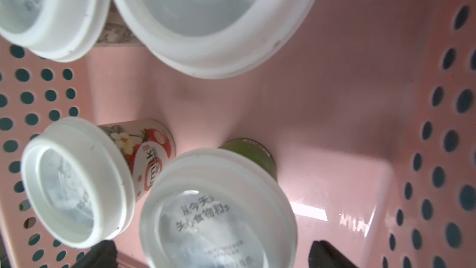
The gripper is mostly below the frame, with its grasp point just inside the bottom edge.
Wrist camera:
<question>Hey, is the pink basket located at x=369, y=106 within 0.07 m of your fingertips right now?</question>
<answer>No</answer>
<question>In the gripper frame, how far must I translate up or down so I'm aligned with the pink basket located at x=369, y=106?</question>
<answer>0.050 m up</answer>
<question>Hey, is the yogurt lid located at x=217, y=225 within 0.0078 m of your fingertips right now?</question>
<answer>No</answer>
